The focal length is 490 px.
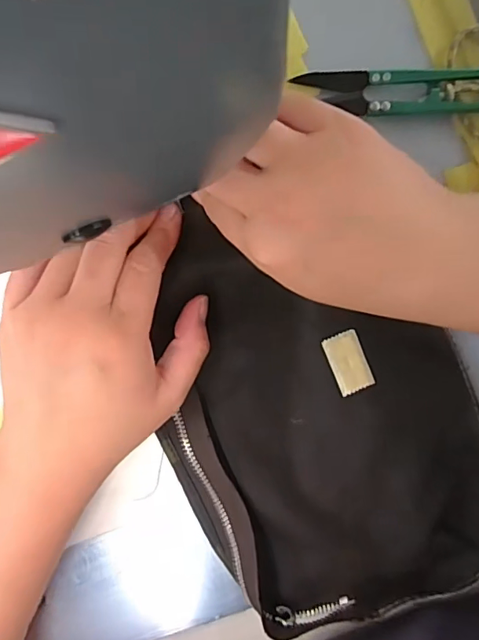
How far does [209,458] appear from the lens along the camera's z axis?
0.846ft

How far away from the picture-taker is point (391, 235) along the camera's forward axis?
0.658ft

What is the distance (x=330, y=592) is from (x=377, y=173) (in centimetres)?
21.9

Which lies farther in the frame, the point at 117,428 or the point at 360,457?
the point at 360,457

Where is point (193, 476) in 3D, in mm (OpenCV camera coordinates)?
(-26, 86, 267)

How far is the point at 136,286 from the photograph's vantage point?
220 mm

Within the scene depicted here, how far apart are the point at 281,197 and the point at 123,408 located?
0.12m

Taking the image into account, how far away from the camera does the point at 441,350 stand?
10.07 inches

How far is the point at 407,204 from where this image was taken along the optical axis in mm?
201

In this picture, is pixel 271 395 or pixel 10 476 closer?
pixel 10 476

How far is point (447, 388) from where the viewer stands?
0.26 meters

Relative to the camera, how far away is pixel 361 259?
203mm

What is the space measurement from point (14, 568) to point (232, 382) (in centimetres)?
13.9

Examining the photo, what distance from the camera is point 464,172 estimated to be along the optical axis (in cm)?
25.5

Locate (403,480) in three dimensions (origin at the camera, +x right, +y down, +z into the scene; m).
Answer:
(0.088, 0.087, 0.265)

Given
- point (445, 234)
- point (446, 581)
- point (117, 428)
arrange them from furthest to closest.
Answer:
1. point (446, 581)
2. point (117, 428)
3. point (445, 234)

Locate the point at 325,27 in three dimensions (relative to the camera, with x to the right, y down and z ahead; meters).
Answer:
(0.043, -0.146, 0.254)

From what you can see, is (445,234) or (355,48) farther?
(355,48)

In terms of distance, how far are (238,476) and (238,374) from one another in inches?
2.18

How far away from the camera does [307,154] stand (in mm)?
193

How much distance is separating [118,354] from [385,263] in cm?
11.9

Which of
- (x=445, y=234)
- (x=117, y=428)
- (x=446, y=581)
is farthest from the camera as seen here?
(x=446, y=581)

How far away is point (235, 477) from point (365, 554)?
0.277 feet
